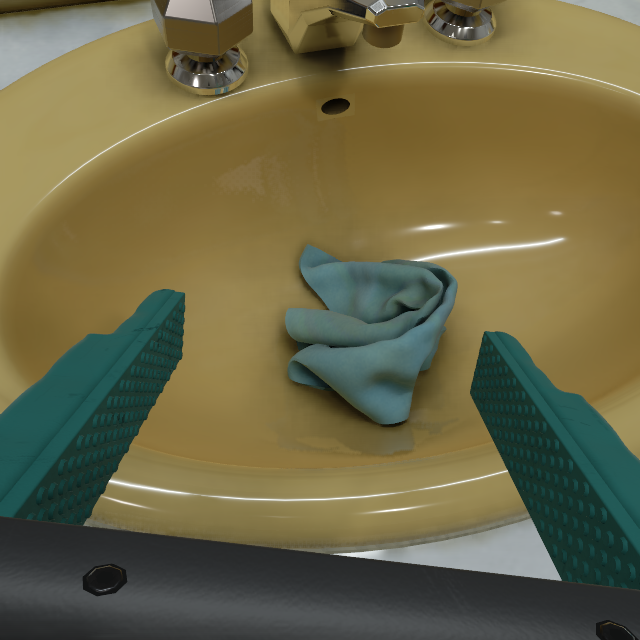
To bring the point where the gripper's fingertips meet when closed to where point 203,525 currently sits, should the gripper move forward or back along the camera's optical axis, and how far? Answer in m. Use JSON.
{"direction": "forward", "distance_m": 0.035}

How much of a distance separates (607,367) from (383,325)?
139 mm

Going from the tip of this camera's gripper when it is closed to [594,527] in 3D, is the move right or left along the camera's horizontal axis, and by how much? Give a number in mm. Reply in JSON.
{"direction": "right", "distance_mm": 49}

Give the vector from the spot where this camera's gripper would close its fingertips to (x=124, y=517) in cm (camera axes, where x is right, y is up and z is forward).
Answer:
(-8.2, -7.1, 3.7)

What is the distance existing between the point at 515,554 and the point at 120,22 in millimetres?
413

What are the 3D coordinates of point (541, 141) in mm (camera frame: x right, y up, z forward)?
(164, 132, 452)

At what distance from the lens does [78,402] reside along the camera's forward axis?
12.4 cm

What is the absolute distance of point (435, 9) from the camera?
0.423 m

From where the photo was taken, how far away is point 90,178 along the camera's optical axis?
34.7 cm

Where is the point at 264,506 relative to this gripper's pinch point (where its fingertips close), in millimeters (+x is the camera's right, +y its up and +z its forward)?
(-26, -67, 37)

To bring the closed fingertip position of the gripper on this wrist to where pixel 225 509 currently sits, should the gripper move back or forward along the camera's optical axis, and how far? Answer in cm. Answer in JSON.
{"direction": "forward", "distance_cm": 3.6}

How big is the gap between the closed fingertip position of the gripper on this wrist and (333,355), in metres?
0.174

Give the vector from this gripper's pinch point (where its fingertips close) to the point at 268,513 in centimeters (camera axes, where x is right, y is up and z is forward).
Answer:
(-2.4, -6.9, 3.6)

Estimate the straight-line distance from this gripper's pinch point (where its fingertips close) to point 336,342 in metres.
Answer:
0.188

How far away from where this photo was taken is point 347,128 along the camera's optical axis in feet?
1.415

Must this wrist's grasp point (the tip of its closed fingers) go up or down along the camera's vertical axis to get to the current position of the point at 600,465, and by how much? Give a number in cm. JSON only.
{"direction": "down", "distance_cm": 2.2}

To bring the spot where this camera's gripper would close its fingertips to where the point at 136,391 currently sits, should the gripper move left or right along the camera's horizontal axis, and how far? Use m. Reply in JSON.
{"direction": "left", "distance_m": 0.050}

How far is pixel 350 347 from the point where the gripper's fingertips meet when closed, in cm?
17.3

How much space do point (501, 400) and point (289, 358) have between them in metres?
0.263

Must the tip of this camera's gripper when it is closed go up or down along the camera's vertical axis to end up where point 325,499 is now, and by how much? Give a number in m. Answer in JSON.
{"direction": "down", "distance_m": 0.065}
